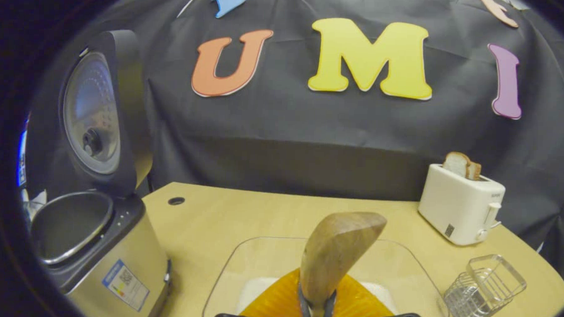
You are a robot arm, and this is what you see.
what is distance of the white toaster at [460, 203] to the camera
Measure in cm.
30 cm

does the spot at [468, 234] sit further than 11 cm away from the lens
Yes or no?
Yes

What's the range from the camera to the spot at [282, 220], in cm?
45 cm

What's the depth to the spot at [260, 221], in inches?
18 in

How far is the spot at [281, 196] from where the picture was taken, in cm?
60 cm

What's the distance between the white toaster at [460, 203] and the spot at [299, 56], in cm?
63 cm

